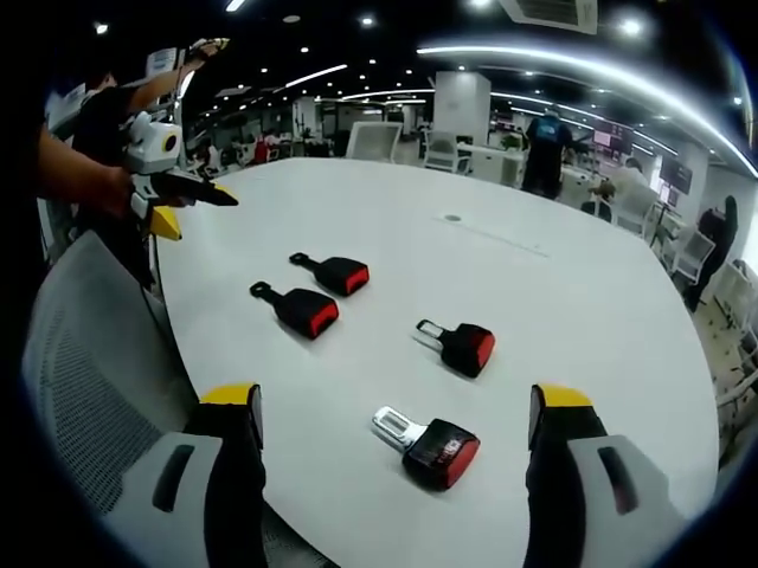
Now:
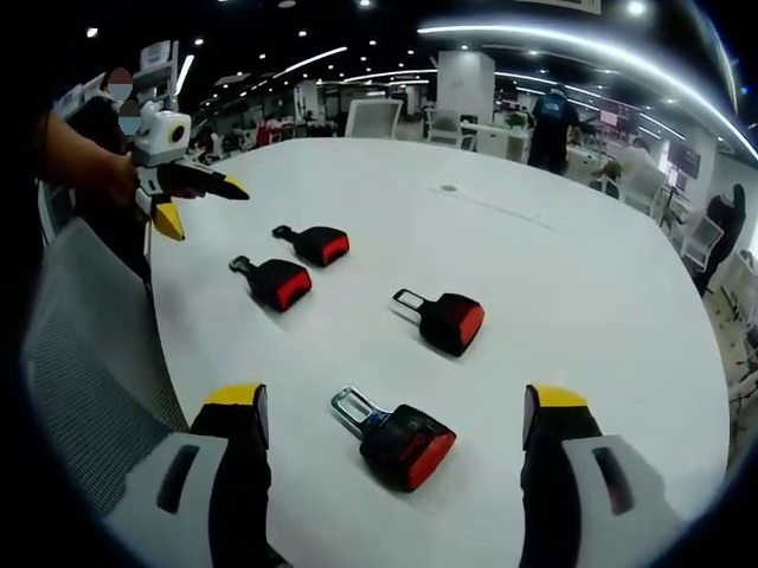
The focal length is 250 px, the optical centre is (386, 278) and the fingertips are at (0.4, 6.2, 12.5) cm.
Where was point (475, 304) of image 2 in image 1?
[488, 333]
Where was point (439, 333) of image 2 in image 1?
[459, 358]
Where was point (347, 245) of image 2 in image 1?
[367, 276]
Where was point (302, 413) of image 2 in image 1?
[343, 431]
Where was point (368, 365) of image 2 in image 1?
[399, 387]
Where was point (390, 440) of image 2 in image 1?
[426, 448]
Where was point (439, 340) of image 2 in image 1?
[459, 364]
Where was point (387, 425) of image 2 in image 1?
[424, 436]
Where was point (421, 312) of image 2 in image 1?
[441, 341]
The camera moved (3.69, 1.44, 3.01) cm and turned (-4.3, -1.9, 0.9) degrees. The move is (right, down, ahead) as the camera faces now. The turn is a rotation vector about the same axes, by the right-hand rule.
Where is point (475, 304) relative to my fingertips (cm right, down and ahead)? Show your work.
Match in image 1: (488, 333)
Lens distortion: too large to triangulate
Depth by eye ≈ 22.0 cm
Right of the camera ≈ 8.2 cm
Down from the camera ≈ 2.4 cm
Offset = (right, down, depth) - fingertips = (8.2, 2.4, 22.0) - (0.4, 6.2, 12.5) = (7.8, -3.8, 9.5) cm
Would closing now pinch that exact spot? no
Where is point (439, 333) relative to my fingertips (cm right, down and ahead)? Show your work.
Match in image 1: (459, 358)
Lens distortion: too large to triangulate
Depth by eye ≈ 20.8 cm
Right of the camera ≈ 4.6 cm
Down from the camera ≈ 4.7 cm
Offset = (right, down, depth) - fingertips = (4.6, 4.7, 20.8) - (0.4, 6.2, 12.5) = (4.2, -1.5, 8.3) cm
Would closing now pinch that exact spot? no
